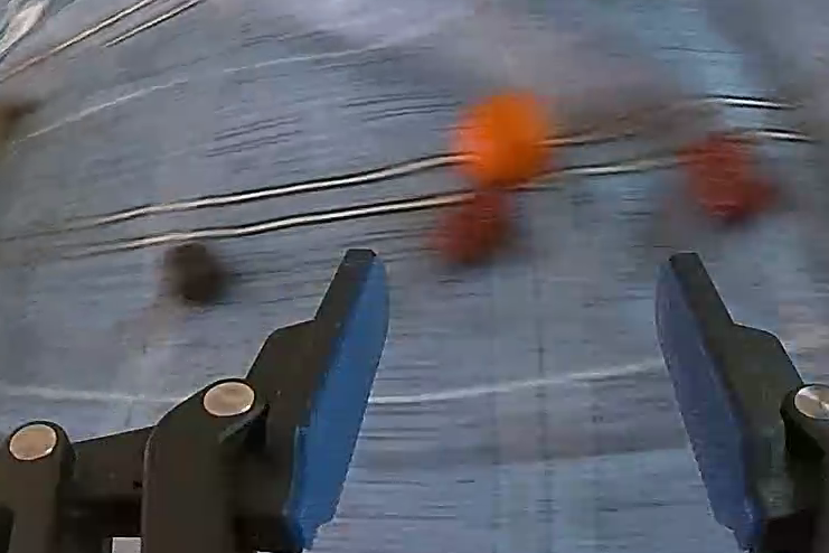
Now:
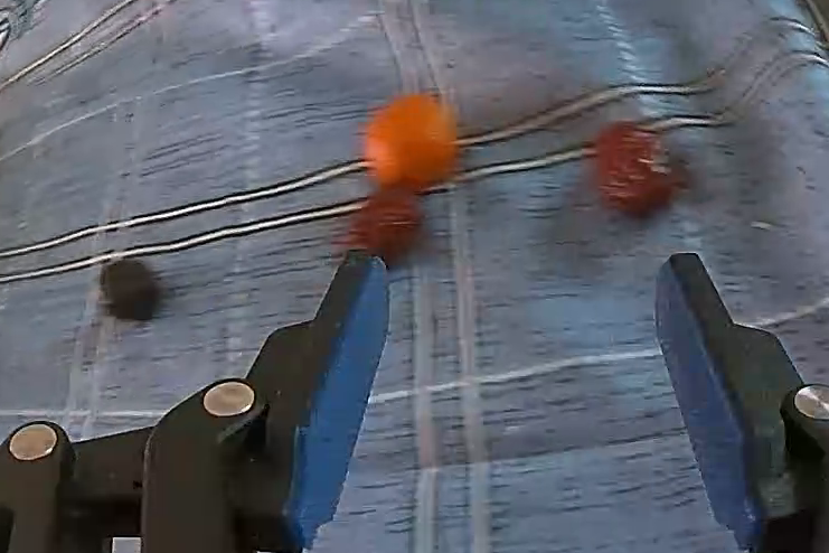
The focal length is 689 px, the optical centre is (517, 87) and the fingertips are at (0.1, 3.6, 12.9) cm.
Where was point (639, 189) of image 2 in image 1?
[727, 198]
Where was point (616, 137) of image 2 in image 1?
[706, 145]
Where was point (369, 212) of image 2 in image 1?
[462, 207]
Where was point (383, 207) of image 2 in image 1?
[474, 203]
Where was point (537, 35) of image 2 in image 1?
[622, 41]
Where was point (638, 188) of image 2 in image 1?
[726, 197]
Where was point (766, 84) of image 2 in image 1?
out of view
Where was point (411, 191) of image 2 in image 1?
[496, 189]
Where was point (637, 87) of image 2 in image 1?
[724, 99]
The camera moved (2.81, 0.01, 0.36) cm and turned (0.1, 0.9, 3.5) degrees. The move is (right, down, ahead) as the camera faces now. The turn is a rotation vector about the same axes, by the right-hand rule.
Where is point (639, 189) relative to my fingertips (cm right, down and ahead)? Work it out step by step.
In image 1: (727, 198)
Lens distortion: too large to triangulate
Depth ≈ 19.4 cm
Right of the camera = (x - centre x) × depth / focal length = (639 - 517) × 19.4 / 689 = 3.4 cm
Down from the camera = (y - centre y) × depth / focal length = (189 - 87) × 19.4 / 689 = 2.9 cm
From the fingertips = (right, down, depth) - fingertips = (3.4, 2.9, 19.4) - (0.1, 3.6, 12.9) = (3.3, -0.7, 6.5) cm
Between the fingers? no
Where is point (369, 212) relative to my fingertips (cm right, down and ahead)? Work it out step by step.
In image 1: (462, 207)
Lens distortion: small
Corrected for the turn = (462, 207) rotated by (-0.1, -0.9, -3.5) degrees = (459, 212)
Parallax in x = 459 - 369 = 90 px
Pixels from centre = 459 - 517 = -58 px
Depth = (focal length × move right - pixels from centre × move ahead) / parallax = (689 × 2.81 - (-58) × 0.36) / 90 = (1936.09 - (-20.88)) / 90 = 1956.97 / 90 = 21.7 cm
Right of the camera ≈ -4.8 cm
Down from the camera ≈ 4.1 cm
From the fingertips = (right, down, depth) - fingertips = (-4.8, 4.1, 21.7) - (0.1, 3.6, 12.9) = (-4.9, 0.5, 8.8) cm
Between the fingers? no
